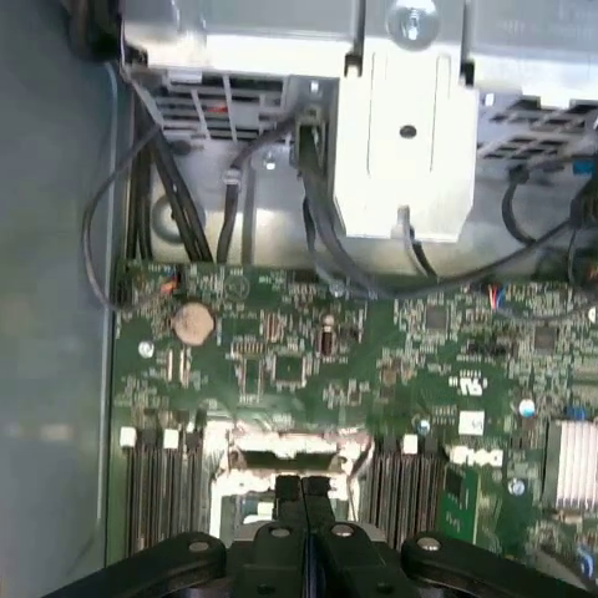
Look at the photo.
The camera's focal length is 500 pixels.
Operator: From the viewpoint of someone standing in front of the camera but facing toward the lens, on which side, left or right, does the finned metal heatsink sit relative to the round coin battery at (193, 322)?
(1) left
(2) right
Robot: (1)
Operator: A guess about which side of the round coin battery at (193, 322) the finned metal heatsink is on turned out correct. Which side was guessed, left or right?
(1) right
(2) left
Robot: (1)
